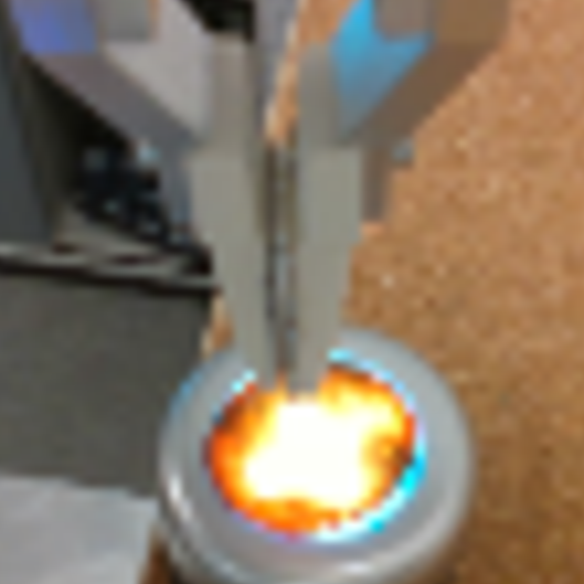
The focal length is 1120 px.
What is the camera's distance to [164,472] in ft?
0.751

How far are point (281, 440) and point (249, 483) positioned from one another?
0.011m

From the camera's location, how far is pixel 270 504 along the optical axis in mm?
219

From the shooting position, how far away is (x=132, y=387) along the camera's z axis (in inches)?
72.00

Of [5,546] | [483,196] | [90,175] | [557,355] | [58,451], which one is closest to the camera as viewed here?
[557,355]

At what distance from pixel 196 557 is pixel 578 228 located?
151 mm

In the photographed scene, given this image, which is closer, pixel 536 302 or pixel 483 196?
pixel 536 302

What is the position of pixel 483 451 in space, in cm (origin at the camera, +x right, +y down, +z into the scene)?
(4.7, 3.9, 27.1)

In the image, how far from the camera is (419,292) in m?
0.299

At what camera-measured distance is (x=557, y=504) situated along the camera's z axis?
0.263 meters

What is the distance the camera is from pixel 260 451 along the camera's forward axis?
224 mm

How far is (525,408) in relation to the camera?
27.8cm

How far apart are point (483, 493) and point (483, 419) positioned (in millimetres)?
20

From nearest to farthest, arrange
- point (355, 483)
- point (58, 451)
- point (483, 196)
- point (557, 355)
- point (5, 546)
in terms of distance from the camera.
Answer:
point (355, 483), point (557, 355), point (483, 196), point (5, 546), point (58, 451)

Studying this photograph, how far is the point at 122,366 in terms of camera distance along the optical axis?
185.3 centimetres

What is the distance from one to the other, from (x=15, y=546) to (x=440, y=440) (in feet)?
1.807

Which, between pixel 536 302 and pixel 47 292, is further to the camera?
pixel 47 292

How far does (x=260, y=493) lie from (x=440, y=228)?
0.389 feet

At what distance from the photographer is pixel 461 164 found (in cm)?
32.6

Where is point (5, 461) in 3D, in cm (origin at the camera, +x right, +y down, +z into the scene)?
(-44.5, 26.6, 174.5)

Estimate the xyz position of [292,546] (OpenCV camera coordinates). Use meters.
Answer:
(0.000, 0.050, 0.217)

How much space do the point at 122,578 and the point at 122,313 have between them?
1232 mm

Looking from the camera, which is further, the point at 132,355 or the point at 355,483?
the point at 132,355
